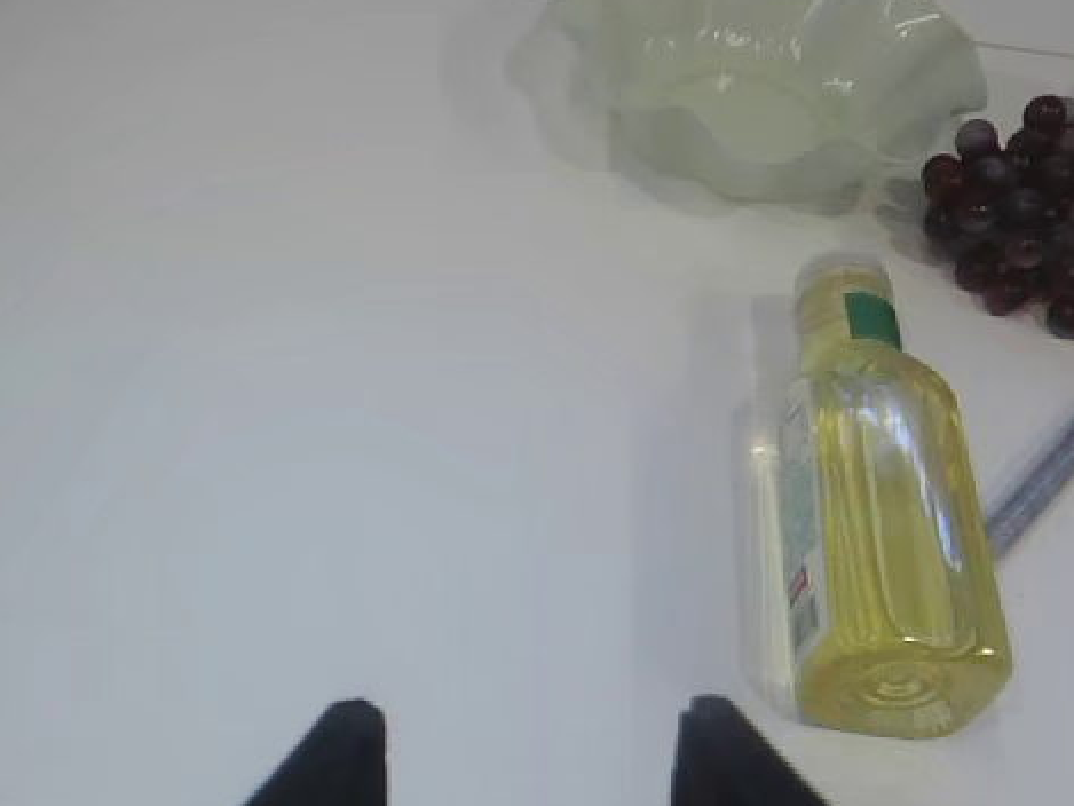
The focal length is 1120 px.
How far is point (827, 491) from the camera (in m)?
0.391
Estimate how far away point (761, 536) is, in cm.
44.1
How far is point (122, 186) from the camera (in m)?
0.528
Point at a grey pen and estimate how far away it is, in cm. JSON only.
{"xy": [1006, 523], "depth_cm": 45.0}
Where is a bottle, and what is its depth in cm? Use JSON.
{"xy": [901, 642], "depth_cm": 35.0}
